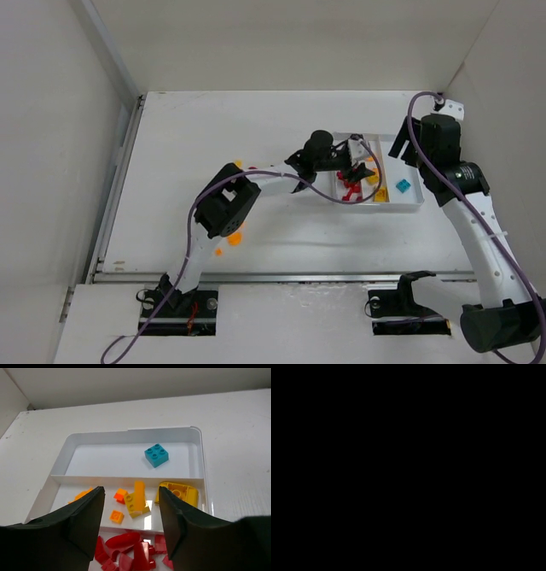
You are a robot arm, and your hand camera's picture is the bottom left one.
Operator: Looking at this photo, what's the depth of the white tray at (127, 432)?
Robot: about 32.1 cm
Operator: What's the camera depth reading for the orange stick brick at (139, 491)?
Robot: about 25.6 cm
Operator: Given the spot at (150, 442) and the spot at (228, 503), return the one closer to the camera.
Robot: the spot at (228, 503)
